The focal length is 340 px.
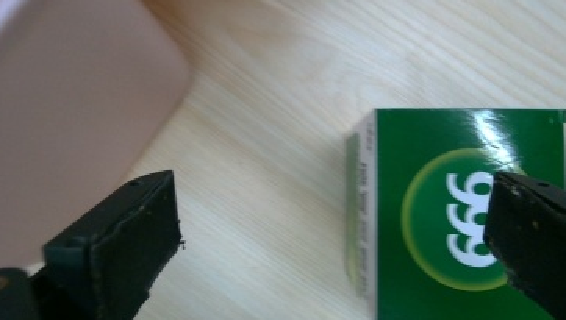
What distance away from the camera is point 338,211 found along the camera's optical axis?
8.02 inches

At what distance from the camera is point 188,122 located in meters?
0.212

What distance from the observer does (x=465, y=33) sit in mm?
204

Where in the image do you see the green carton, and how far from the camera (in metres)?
[469,222], 0.125 metres

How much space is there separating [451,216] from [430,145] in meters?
0.028

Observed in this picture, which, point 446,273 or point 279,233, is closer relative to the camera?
point 446,273

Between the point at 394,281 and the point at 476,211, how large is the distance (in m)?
0.041

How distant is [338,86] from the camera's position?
0.679 feet

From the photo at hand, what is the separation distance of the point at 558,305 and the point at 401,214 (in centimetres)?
6.5

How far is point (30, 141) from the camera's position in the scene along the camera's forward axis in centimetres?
12.0

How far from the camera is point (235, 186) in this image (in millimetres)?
208

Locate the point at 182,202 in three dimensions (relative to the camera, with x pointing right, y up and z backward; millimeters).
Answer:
(-61, -26, -210)

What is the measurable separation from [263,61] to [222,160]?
65mm

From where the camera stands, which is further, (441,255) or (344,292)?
(344,292)

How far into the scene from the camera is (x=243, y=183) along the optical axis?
0.682ft

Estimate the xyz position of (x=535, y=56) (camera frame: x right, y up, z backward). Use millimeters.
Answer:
(156, 64, -201)

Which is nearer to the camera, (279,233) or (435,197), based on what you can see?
(435,197)

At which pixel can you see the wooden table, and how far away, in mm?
(360,61), 207 mm

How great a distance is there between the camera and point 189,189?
21.0 cm
